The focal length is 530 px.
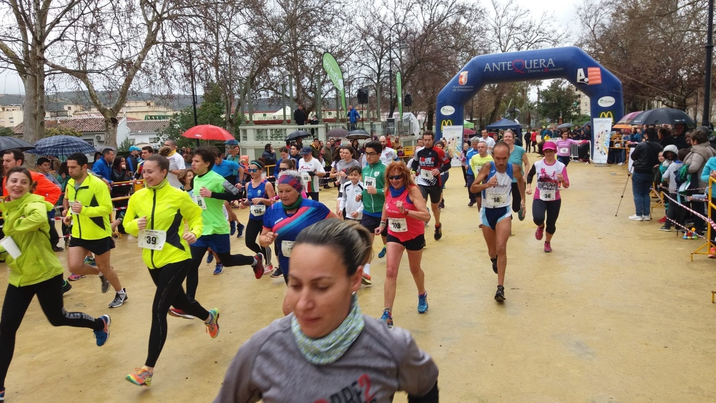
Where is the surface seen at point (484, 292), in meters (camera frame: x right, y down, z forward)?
(1.55, 1.11, 6.43)

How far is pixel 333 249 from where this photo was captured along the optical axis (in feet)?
5.05

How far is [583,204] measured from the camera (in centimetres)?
1270

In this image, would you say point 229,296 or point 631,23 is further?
point 631,23

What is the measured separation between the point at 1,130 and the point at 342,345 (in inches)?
2040

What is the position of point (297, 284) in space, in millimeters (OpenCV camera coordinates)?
(-170, 232, 1479)

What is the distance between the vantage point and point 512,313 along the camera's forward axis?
5.67m

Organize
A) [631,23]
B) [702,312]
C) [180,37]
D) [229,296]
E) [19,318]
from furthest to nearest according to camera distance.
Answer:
[631,23] > [180,37] > [229,296] > [702,312] > [19,318]

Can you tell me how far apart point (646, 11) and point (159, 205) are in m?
27.4

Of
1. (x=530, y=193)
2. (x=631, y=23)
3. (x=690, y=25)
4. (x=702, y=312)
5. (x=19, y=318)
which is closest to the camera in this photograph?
(x=19, y=318)

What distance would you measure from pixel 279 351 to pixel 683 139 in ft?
40.3

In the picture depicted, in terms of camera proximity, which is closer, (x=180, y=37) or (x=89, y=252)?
(x=89, y=252)

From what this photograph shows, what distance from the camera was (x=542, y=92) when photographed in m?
64.1

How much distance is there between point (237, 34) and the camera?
54.6 feet

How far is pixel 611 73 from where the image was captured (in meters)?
21.1

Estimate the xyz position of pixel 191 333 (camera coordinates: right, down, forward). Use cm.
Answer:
(-174, 137, 550)

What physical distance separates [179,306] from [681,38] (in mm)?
29153

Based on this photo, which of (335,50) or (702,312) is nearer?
(702,312)

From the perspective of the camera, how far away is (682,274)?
6887 mm

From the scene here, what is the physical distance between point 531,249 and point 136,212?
6134mm

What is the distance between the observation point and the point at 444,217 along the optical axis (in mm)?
11812

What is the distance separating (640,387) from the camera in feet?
13.0

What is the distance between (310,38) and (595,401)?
2789 centimetres
